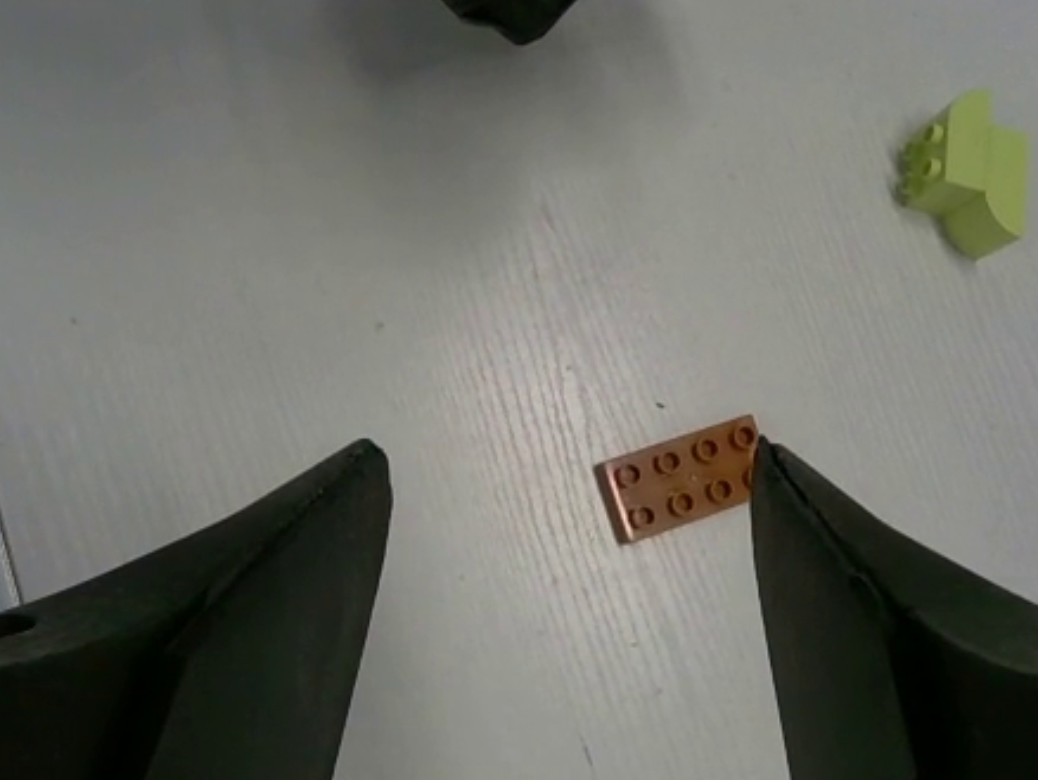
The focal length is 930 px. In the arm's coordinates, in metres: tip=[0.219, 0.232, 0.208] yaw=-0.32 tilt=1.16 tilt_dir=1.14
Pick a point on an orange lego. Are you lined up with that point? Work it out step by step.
Orange lego: pixel (667, 484)
Spot straight below the gripper: (447, 543)
Error right in the image ~ 0.080 m
Error up in the image ~ 0.023 m
Image right, in the arm's axes = (cos(yaw), sin(yaw)) = (cos(-0.32), sin(-0.32)) = (0.949, -0.315)
Image up, in the arm's axes = (-sin(yaw), cos(yaw)) = (0.315, 0.949)
Move = error right * image right + error up * image up = 0.080 * (0.949, -0.315) + 0.023 * (0.315, 0.949) = (0.083, -0.003) m
New position = tip + move = (0.219, 0.232) + (0.083, -0.003) = (0.302, 0.229) m
Distance to move = sqrt(0.083**2 + (-0.003)**2) = 0.083 m
Lined up (within 0.02 m)? 0.083 >= 0.02, so no
